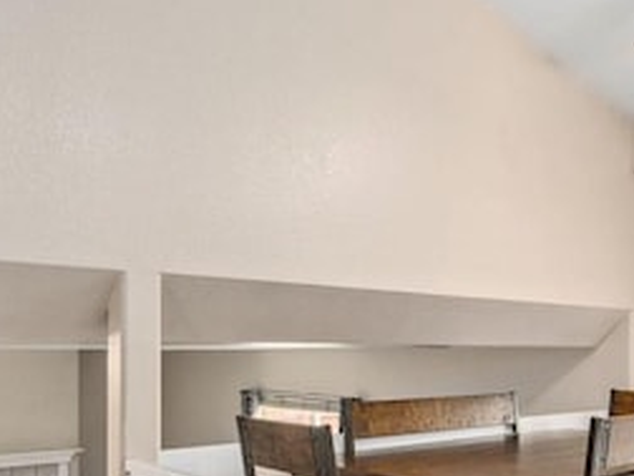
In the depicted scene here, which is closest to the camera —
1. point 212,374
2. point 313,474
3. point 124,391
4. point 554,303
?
point 313,474

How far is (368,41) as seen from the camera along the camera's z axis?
8.91 ft

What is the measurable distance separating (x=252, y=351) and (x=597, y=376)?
7.65 ft

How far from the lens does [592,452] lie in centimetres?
172

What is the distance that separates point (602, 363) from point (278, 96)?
2.30m

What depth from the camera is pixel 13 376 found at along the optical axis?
5.15m

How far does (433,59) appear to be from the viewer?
9.48 feet

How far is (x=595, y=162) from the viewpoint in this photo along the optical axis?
11.5ft

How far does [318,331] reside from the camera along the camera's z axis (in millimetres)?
2818

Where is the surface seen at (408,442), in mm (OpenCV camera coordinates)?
(323, 708, 2560)

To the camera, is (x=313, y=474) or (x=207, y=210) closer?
(x=313, y=474)

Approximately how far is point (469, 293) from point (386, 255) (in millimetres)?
435

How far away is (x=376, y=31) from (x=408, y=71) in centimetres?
18

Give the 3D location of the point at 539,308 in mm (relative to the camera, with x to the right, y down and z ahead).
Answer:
(979, 307, 3222)

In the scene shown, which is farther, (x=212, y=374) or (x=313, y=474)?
(x=212, y=374)

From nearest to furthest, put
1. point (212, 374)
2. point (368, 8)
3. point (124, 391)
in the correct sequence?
point (124, 391)
point (368, 8)
point (212, 374)

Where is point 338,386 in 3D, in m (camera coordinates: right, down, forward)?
(0.15, 0.92, 4.64)

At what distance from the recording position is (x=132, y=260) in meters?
2.15

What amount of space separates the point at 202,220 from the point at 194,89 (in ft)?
1.20

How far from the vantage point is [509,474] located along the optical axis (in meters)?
1.92

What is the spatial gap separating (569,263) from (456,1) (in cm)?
119

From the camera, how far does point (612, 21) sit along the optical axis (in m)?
2.98
